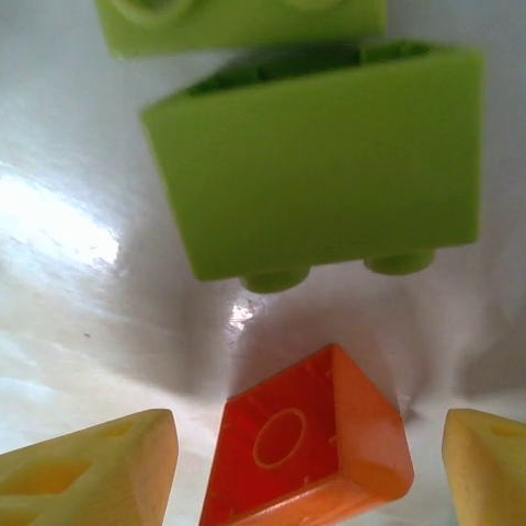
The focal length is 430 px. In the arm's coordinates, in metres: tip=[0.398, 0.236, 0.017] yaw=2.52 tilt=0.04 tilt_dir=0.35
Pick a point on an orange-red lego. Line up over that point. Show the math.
Orange-red lego: pixel (308, 449)
Spot straight below the gripper: (311, 430)
Error right in the picture ≈ -0.001 m
Error up in the picture ≈ 0.009 m (measured parallel to the ground, though from here the point appears below the landing spot)
Picture right, in the arm's axes = (cos(yaw), sin(yaw)) = (cos(2.52), sin(2.52)) = (-0.813, 0.582)
Picture up, in the arm's axes = (-sin(yaw), cos(yaw)) = (-0.582, -0.813)
Move = error right × picture right + error up × picture up = -0.001 × (-0.813, 0.582) + 0.009 × (-0.582, -0.813) = (-0.004, -0.008) m
Goal = tip + move = (0.398, 0.236) + (-0.004, -0.008) = (0.394, 0.228) m
Distance to move = √((-0.004)² + (-0.008)²) = 0.009 m
Lined up before moving (within 0.02 m)? 0.009 < 0.02, so yes
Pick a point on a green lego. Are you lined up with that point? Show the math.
Green lego: pixel (319, 175)
Spot straight below the gripper: (311, 430)
Error right in the picture ≈ 0.002 m
Error up in the picture ≈ 0.063 m
Picture right, in the arm's axes = (cos(yaw), sin(yaw)) = (cos(2.52), sin(2.52)) = (-0.813, 0.582)
Picture up, in the arm's axes = (-sin(yaw), cos(yaw)) = (-0.582, -0.813)
Move = error right × picture right + error up × picture up = 0.002 × (-0.813, 0.582) + 0.063 × (-0.582, -0.813) = (-0.038, -0.050) m
Goal = tip + move = (0.398, 0.236) + (-0.038, -0.050) = (0.360, 0.186) m
Distance to move = √((-0.038)² + (-0.050)²) = 0.063 m
Lined up (within 0.02 m)? 0.063 ≥ 0.02, so no
